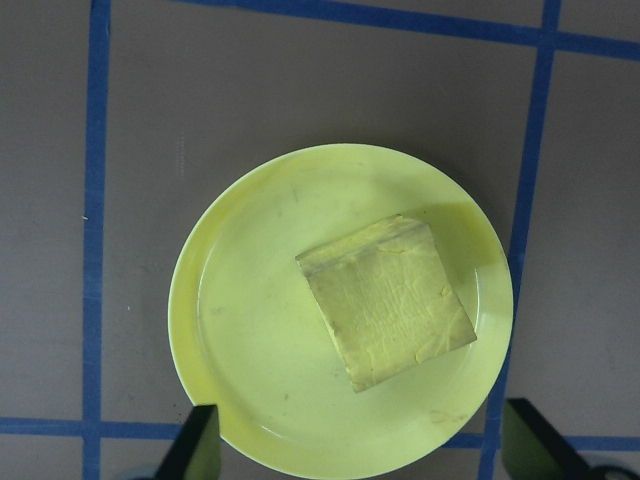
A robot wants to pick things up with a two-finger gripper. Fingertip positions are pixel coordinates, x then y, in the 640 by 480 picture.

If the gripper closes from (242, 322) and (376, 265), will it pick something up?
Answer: No

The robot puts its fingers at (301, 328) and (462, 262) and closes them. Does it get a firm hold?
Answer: Yes

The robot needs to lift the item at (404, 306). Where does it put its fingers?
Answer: [[304, 321], [454, 257]]

